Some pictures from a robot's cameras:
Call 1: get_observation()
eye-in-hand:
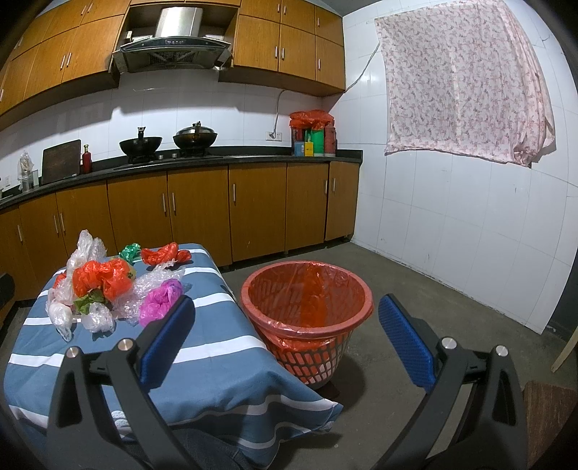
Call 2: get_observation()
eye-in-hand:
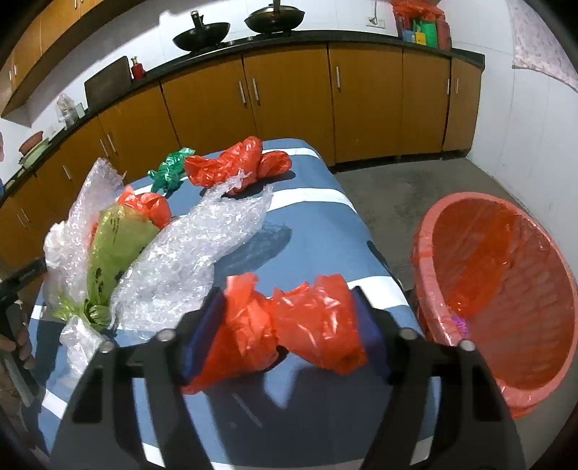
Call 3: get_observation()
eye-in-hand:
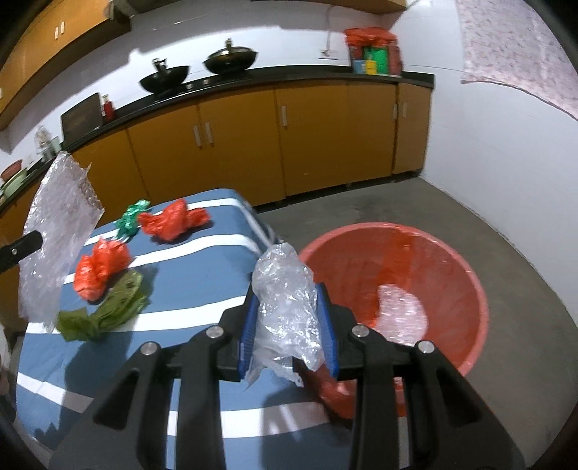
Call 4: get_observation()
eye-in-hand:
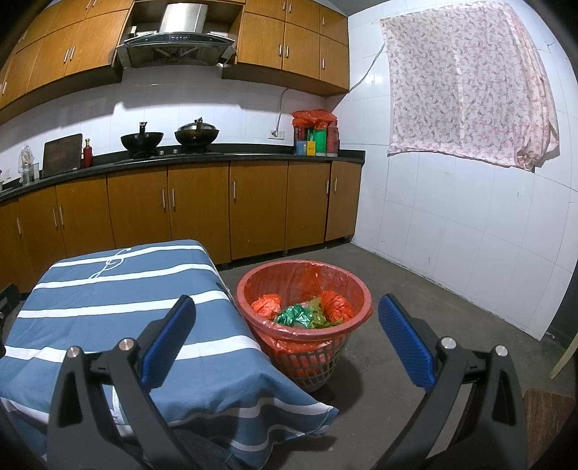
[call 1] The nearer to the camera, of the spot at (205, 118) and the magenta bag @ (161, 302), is the magenta bag @ (161, 302).
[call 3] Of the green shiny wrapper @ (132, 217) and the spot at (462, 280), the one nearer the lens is the spot at (462, 280).
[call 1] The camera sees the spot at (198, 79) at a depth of 4.7 ft.
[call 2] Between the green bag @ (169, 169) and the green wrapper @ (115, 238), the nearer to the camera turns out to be the green wrapper.
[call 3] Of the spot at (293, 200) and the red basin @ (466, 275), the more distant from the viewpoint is the spot at (293, 200).
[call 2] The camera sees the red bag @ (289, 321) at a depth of 0.3 ft.
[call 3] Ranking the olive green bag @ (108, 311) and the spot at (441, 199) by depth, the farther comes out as the spot at (441, 199).
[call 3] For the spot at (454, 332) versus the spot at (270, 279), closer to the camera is the spot at (270, 279).
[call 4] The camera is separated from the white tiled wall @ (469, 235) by 3.6 ft.
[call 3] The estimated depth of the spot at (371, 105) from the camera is 3.6 ft.
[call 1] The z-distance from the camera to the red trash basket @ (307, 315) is 2.0 ft.
